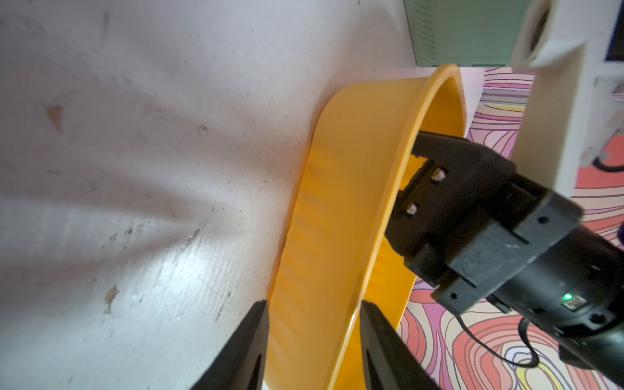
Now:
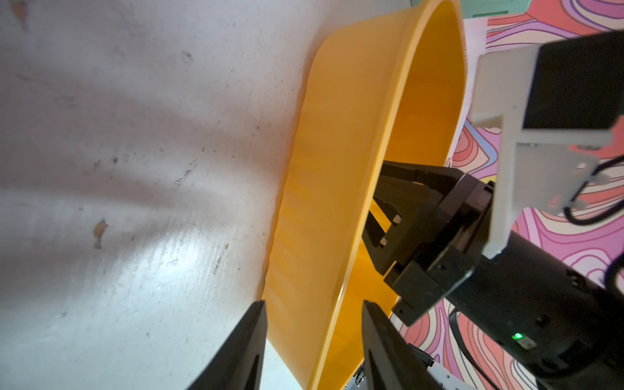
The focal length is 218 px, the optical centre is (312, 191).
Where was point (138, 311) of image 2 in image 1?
[140, 367]
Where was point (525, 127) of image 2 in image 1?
moved
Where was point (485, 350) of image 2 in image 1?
[482, 377]
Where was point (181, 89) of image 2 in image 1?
[195, 159]
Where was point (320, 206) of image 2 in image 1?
[322, 261]
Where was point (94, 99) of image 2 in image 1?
[115, 180]
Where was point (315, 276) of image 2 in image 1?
[315, 330]
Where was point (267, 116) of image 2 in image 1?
[274, 170]
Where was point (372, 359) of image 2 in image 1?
on the gripper
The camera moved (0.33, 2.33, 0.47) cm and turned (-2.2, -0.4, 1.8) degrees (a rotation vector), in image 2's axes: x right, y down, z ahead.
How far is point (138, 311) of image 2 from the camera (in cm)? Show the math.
Same point in image 1: (140, 367)
Lens distortion: small, but non-square pixels can throw off triangulation
Depth ≈ 9.9 cm
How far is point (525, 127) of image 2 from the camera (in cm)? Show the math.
Same point in image 1: it moved, so can't triangulate
Depth ≈ 9.6 cm
